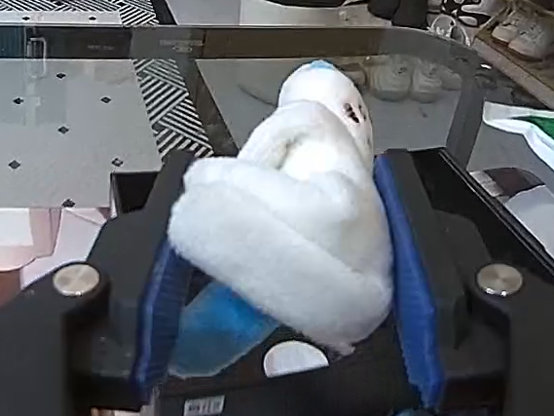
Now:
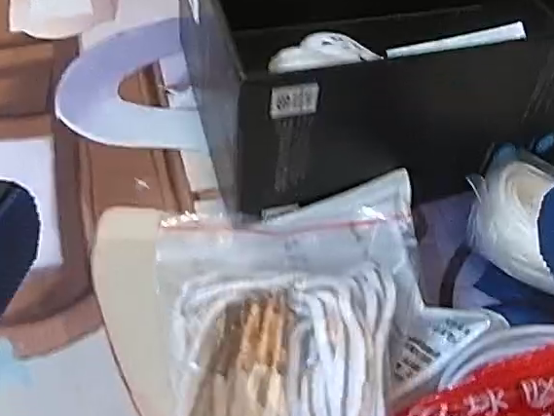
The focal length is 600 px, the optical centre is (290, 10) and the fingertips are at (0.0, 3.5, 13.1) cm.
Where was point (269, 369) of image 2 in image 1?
out of view
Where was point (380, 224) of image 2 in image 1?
out of view
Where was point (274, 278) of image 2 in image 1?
out of view
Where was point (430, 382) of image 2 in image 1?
out of view
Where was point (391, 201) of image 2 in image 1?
out of view
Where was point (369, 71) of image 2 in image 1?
[271, 382]
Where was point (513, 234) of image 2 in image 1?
out of view
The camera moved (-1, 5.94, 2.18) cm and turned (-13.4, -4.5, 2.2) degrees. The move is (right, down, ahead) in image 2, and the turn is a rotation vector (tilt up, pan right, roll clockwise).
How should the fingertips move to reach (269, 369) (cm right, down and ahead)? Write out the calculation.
In image 1: out of view, so can't triangulate
Estimated depth ≈ 12.8 cm
Right of the camera ≈ -0.5 cm
Down from the camera ≈ 8.8 cm
From the fingertips = (right, down, depth) − fingertips = (-0.5, 8.8, 12.8) − (0.0, 3.5, 13.1) = (-0.5, 5.3, -0.3) cm
Between the fingers? no
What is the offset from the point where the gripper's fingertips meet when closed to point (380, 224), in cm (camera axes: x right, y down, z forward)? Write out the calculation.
In image 1: out of view, so can't triangulate
Estimated depth ≈ 17.4 cm
Right of the camera ≈ 2.7 cm
Down from the camera ≈ 6.6 cm
From the fingertips = (right, down, depth) − fingertips = (2.7, 6.6, 17.4) − (0.0, 3.5, 13.1) = (2.7, 3.1, 4.3) cm
Between the fingers? no
